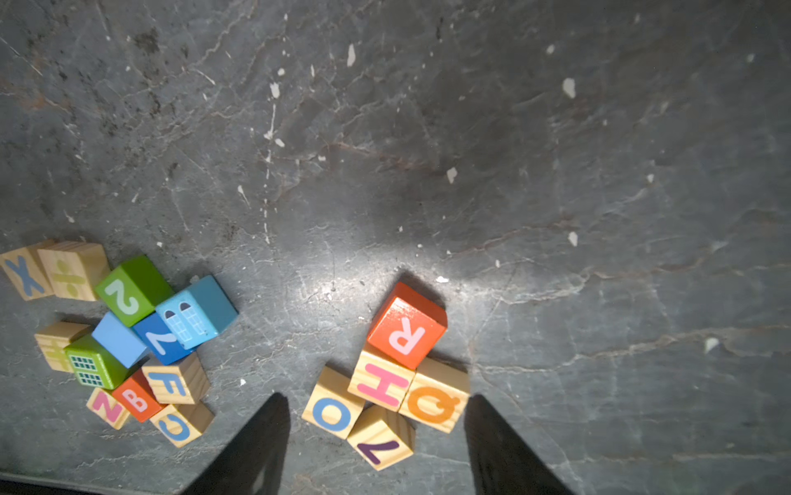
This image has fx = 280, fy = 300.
What's the minimum gripper opening that fits around the block at (333,408)? In m, please. No need to be exact. 0.03 m
Where along the depth axis is the block at (333,408), counting from the camera? In m, please. No need to be exact. 0.16 m
What's the distance from my viewpoint to the cube at (199,313)? In m, please. No need to be exact. 0.15 m
